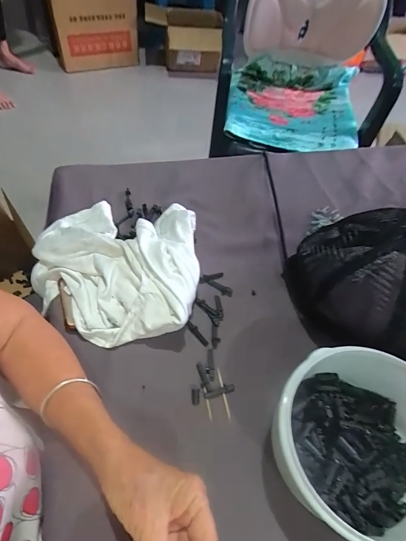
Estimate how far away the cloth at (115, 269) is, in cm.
40.1
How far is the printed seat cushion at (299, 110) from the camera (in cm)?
90.9
